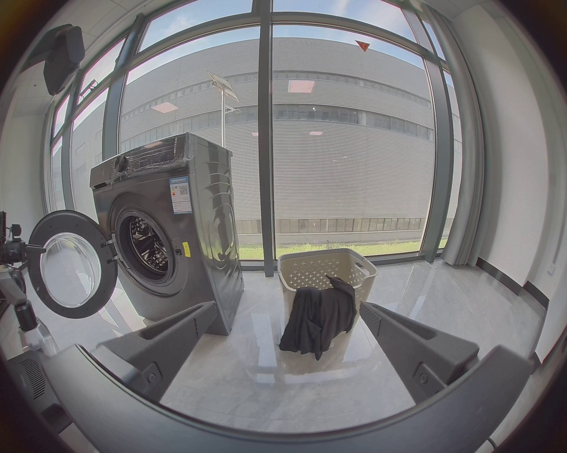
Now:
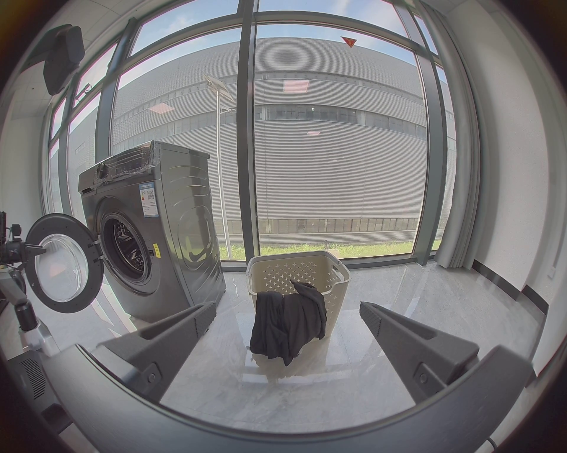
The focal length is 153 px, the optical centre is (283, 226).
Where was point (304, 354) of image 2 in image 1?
[333, 348]
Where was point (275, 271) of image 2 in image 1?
[301, 268]
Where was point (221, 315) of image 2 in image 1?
[243, 314]
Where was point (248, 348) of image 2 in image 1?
[275, 345]
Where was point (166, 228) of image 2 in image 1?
[199, 225]
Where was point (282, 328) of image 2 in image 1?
[317, 322]
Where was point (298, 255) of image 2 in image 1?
[322, 252]
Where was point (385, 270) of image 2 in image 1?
[395, 267]
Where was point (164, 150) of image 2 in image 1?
[198, 143]
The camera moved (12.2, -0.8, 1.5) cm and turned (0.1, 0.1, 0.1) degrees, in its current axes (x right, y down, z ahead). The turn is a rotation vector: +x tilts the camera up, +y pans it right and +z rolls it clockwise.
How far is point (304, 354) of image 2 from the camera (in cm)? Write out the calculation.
Same point in image 1: (333, 348)
Lens distortion: too large to triangulate
Depth ≈ 54.1 cm
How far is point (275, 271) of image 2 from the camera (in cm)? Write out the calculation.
Same point in image 1: (301, 268)
Lens distortion: small
With the camera's turn undone = (301, 268) rotated by (-0.1, -0.1, -0.1) degrees = (301, 268)
Shift in x = 301 − 275 = 26 px
Pixels from centre = 301 − 283 = 18 px
Depth = (focal length × move right − pixels from centre × move ahead) ÷ shift = (153 × 12.2 − 18 × 1.5) ÷ 26 = (1866.6 − 27) ÷ 26 = 1839.6 ÷ 26 = 70.8 cm
